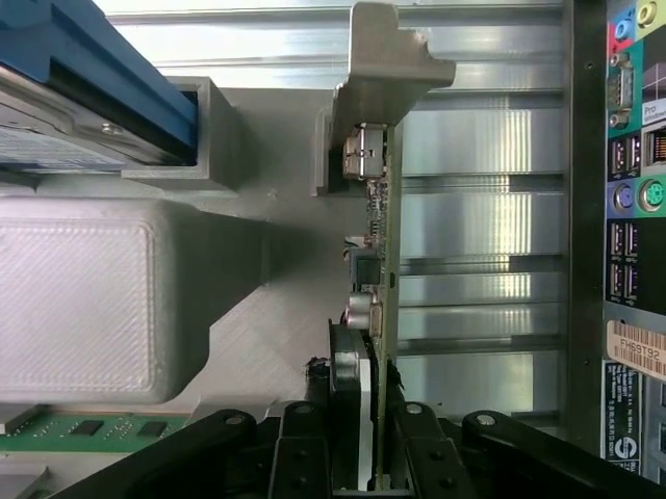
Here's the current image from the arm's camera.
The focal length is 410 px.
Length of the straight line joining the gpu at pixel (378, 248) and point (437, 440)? ~6.2 cm
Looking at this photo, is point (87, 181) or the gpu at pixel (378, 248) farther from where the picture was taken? Point (87, 181)
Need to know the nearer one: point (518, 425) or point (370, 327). Point (518, 425)
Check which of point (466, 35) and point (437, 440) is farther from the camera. Point (466, 35)
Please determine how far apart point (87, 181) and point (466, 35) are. ~19.2 cm
